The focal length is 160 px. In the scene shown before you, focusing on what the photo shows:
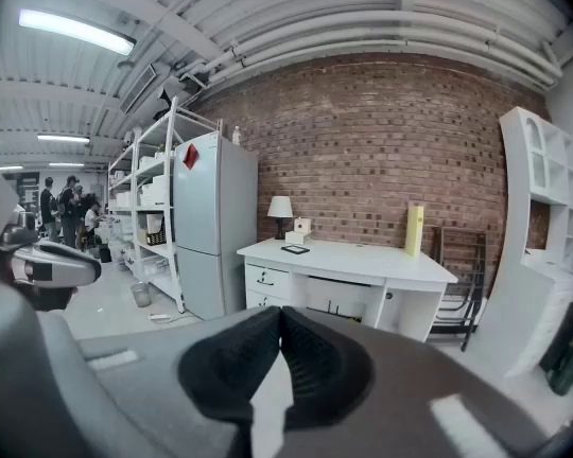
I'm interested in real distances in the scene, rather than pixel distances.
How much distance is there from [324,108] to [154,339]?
1.63 meters

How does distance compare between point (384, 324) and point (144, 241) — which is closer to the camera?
point (384, 324)

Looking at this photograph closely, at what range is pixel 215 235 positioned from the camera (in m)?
1.02

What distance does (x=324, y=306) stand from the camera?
1347 mm

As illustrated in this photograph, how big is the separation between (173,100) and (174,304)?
2.06 m

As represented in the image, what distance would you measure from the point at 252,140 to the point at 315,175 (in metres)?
0.78

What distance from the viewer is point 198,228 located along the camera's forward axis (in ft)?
3.50

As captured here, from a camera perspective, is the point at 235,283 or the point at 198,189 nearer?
the point at 198,189

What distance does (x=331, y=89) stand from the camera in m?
1.13

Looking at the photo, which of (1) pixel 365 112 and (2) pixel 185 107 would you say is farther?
(2) pixel 185 107

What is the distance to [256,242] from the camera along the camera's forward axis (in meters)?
1.53

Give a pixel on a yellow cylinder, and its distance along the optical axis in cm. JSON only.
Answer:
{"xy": [414, 231], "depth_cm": 90.1}

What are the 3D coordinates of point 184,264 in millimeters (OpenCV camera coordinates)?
(-874, 307, 1213)

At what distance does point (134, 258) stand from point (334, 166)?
2.66 meters

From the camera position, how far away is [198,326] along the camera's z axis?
67 mm

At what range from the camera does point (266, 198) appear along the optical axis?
1513 millimetres

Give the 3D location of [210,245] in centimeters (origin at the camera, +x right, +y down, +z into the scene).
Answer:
(-52.7, 11.5, 104.6)

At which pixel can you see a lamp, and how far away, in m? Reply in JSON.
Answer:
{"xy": [281, 211], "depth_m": 1.260}

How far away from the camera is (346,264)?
799 millimetres
